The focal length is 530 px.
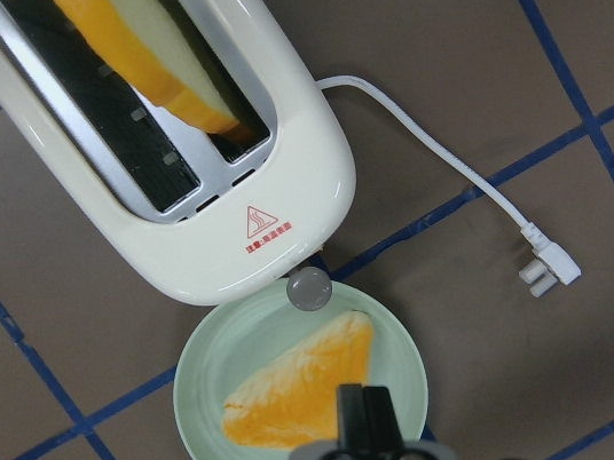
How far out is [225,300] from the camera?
10.73 inches

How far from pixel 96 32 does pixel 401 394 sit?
35.1cm

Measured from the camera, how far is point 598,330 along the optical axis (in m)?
0.428

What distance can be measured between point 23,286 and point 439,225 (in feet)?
1.097

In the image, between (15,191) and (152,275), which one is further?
(15,191)

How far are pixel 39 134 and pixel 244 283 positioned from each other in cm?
12.0

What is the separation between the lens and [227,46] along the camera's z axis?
0.810ft

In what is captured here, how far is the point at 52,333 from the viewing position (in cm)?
43.6

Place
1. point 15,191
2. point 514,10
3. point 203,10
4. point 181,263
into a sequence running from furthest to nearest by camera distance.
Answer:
point 15,191 → point 514,10 → point 181,263 → point 203,10

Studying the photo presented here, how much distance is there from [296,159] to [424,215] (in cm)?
18.9

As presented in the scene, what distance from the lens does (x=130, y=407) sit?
1.460 ft

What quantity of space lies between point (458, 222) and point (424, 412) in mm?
153

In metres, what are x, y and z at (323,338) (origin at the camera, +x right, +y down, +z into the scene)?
(0.013, 0.082, 0.400)

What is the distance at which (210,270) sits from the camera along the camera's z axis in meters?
0.265

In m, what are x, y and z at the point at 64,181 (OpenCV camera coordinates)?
(-0.118, -0.024, 0.262)

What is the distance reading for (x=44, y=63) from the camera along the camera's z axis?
253mm

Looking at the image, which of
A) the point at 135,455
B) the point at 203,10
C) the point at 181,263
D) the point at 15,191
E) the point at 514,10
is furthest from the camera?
the point at 135,455

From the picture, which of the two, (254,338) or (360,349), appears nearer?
(360,349)

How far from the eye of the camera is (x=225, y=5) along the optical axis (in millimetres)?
240

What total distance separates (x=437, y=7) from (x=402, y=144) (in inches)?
4.12

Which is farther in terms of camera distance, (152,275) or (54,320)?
(54,320)

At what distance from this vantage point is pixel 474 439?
1.461 ft

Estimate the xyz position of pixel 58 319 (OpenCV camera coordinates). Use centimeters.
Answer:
(-19.9, 7.2, 43.4)
